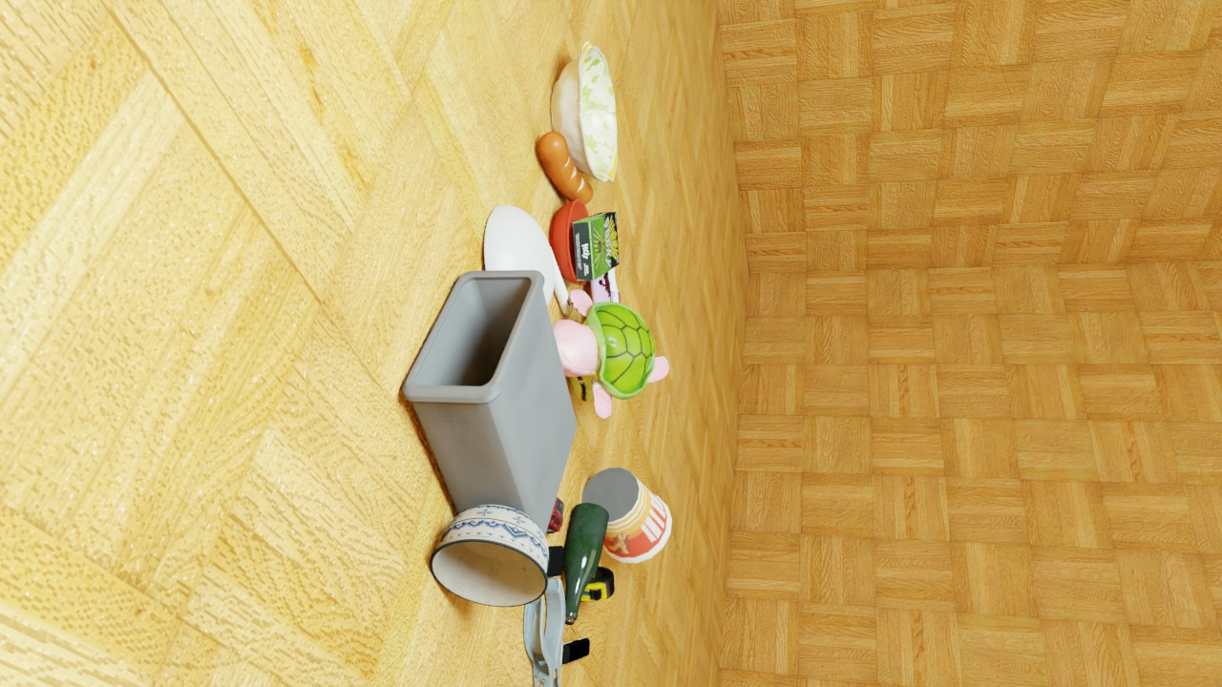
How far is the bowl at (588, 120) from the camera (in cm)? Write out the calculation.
Opposite edges: (587, 42), (595, 179)
Physical size ≈ 19.7 cm
Size in pixels = √((595 − 587)² + (179 − 42)²) = 137 px
Focal length ≈ 880 px
Depth = focal length × physical size ÷ size in pixels = 880 × 19.7 ÷ 137 = 126.5 cm
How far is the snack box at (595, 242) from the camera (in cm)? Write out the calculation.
Opposite edges: (595, 214), (595, 279)
Physical size ≈ 9.3 cm
Size in pixels = 279 − 214 = 65 px
Depth = focal length × physical size ÷ size in pixels = 880 × 9.3 ÷ 65 = 125.9 cm
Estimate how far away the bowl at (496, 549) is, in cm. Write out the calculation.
Opposite edges: (430, 557), (548, 557)
Physical size ≈ 11.6 cm
Size in pixels = 548 − 430 = 118 px
Depth = focal length × physical size ÷ size in pixels = 880 × 11.6 ÷ 118 = 86.5 cm
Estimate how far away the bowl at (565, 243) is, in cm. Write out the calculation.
Opposite edges: (575, 199), (566, 281)
Physical size ≈ 11.7 cm
Size in pixels = √((575 − 566)² + (281 − 199)²) = 82 px
Depth = focal length × physical size ÷ size in pixels = 880 × 11.7 ÷ 82 = 125.6 cm
